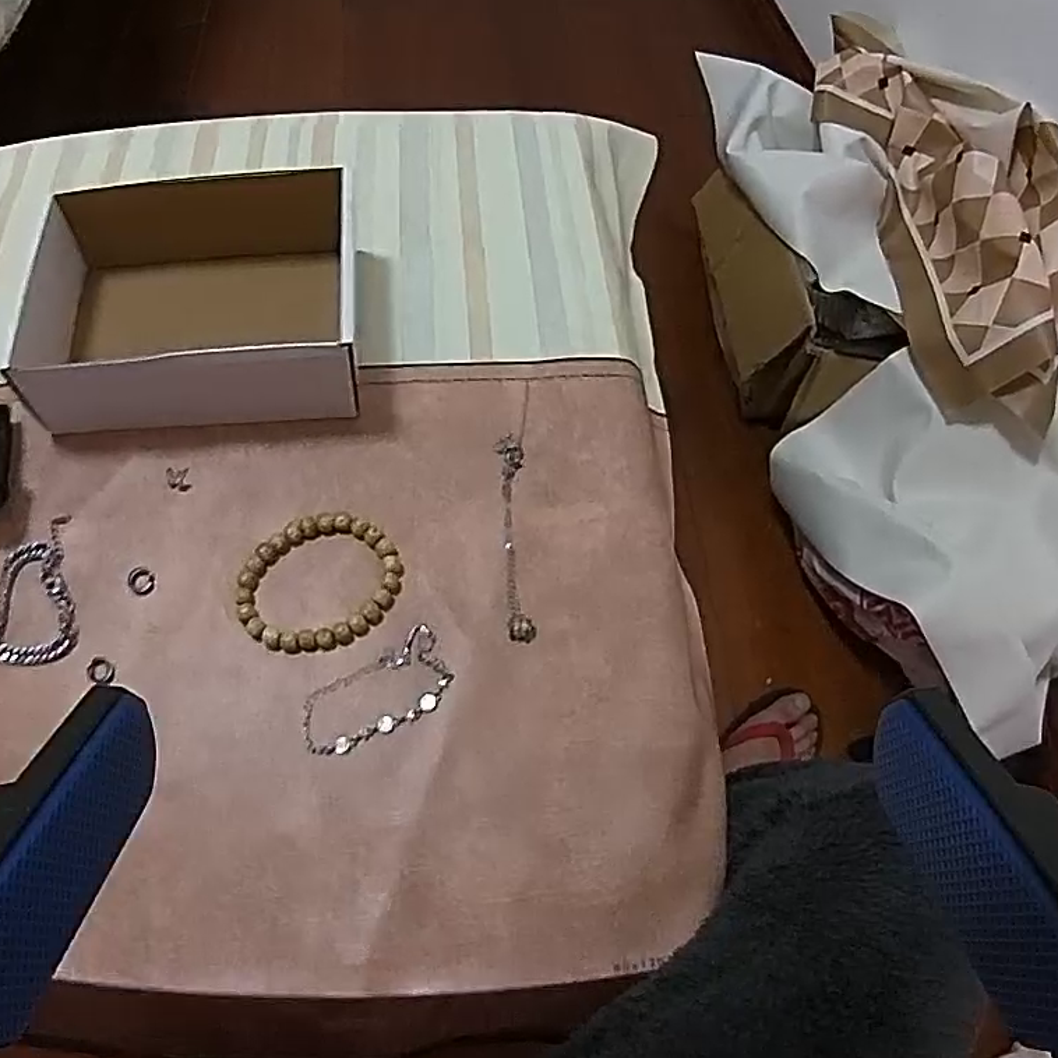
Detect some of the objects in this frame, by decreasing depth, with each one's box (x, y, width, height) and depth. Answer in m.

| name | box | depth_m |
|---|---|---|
| brown cardboard box | [694, 167, 120, 256] | 0.903 |
| brown cardboard box | [4, 167, 353, 268] | 0.482 |

